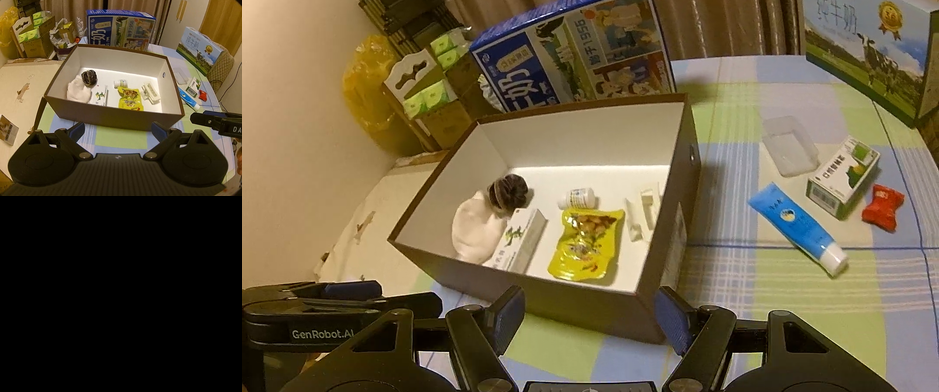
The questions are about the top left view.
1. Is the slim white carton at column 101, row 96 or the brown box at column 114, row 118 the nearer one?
The brown box
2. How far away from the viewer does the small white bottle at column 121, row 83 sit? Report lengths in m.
Roughly 0.394 m
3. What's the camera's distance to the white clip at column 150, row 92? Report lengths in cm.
Roughly 37.9 cm
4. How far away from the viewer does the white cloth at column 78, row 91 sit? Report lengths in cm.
Roughly 34.0 cm
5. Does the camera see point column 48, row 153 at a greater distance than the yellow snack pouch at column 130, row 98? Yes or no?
No
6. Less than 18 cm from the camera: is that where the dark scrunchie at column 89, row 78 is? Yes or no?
No
